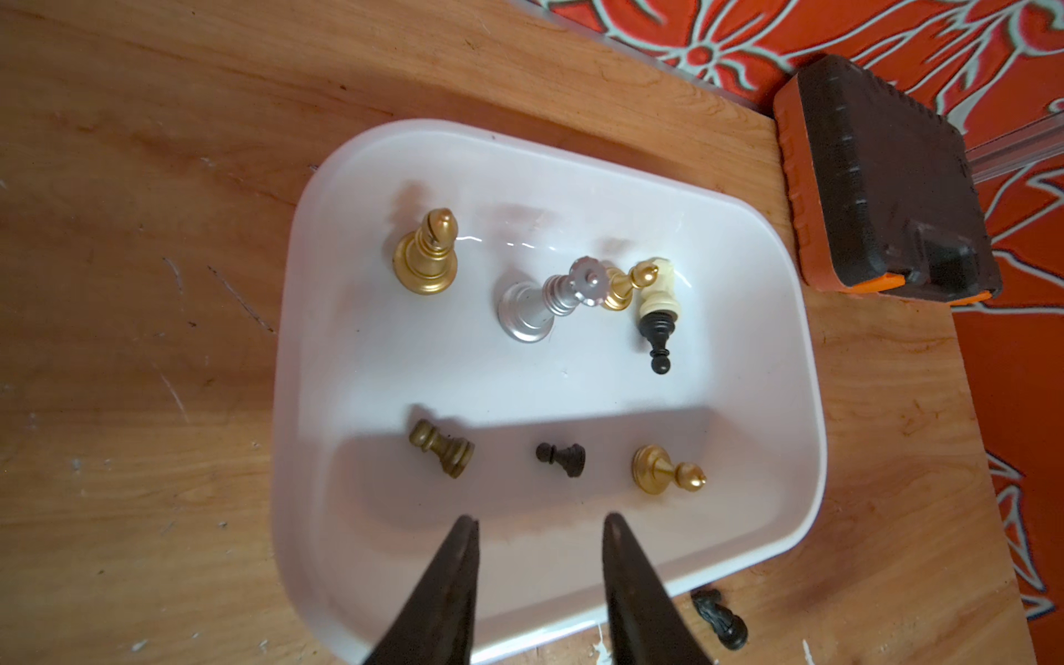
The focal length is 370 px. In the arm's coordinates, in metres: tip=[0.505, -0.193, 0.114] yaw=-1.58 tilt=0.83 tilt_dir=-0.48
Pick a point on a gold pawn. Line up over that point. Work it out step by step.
Gold pawn: at (669, 472)
Where the gripper would land: (453, 484)
Gap right in the picture ≈ 0.115 m
Gap up in the picture ≈ 0.000 m
Picture right, in the arm's axes = (cos(yaw), sin(yaw)) = (cos(-1.58), sin(-1.58)) = (-0.009, -1.000)
Picture up, in the arm's axes = (-sin(yaw), cos(yaw)) = (1.000, -0.009)
Move = gap right * picture right + gap up * picture up = 0.115 * (-0.009, -1.000) + 0.000 * (1.000, -0.009) = (-0.001, -0.115) m
New position = tip + move = (0.505, -0.193) + (-0.001, -0.115) = (0.504, -0.308) m
Length of the move = sqrt((-0.001)^2 + (-0.115)^2) = 0.115 m
Lined up already (within 0.02 m)? 0.115 >= 0.02, so no
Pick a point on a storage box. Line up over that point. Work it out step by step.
Storage box: at (574, 392)
Where the gripper would land: (453, 484)
Gap right in the picture ≈ 0.065 m
Gap up in the picture ≈ 0.041 m
Picture right, in the arm's axes = (cos(yaw), sin(yaw)) = (cos(-1.58), sin(-1.58)) = (-0.009, -1.000)
Picture up, in the arm's axes = (-sin(yaw), cos(yaw)) = (1.000, -0.009)
Move = gap right * picture right + gap up * picture up = 0.065 * (-0.009, -1.000) + 0.041 * (1.000, -0.009) = (0.040, -0.065) m
New position = tip + move = (0.505, -0.193) + (0.040, -0.065) = (0.545, -0.258) m
Length of the move = sqrt(0.040^2 + (-0.065)^2) = 0.076 m
Lined up already (within 0.02 m)? 0.076 >= 0.02, so no
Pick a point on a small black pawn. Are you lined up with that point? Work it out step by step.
Small black pawn: at (561, 458)
Where the gripper would land: (453, 484)
Gap right in the picture ≈ 0.052 m
Gap up in the picture ≈ 0.008 m
Picture right, in the arm's axes = (cos(yaw), sin(yaw)) = (cos(-1.58), sin(-1.58)) = (-0.009, -1.000)
Picture up, in the arm's axes = (-sin(yaw), cos(yaw)) = (1.000, -0.009)
Move = gap right * picture right + gap up * picture up = 0.052 * (-0.009, -1.000) + 0.008 * (1.000, -0.009) = (0.008, -0.052) m
New position = tip + move = (0.505, -0.193) + (0.008, -0.052) = (0.513, -0.245) m
Length of the move = sqrt(0.008^2 + (-0.052)^2) = 0.053 m
Lined up (within 0.02 m)? 0.053 >= 0.02, so no
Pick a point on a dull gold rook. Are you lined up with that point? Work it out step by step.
Dull gold rook: at (444, 450)
Where the gripper would land: (453, 484)
Gap right in the picture ≈ -0.007 m
Gap up in the picture ≈ 0.014 m
Picture right, in the arm's axes = (cos(yaw), sin(yaw)) = (cos(-1.58), sin(-1.58)) = (-0.009, -1.000)
Picture up, in the arm's axes = (-sin(yaw), cos(yaw)) = (1.000, -0.009)
Move = gap right * picture right + gap up * picture up = -0.007 * (-0.009, -1.000) + 0.014 * (1.000, -0.009) = (0.014, 0.007) m
New position = tip + move = (0.505, -0.193) + (0.014, 0.007) = (0.519, -0.186) m
Length of the move = sqrt(0.014^2 + 0.007^2) = 0.016 m
Lined up (within 0.02 m)? 0.016 < 0.02, so yes
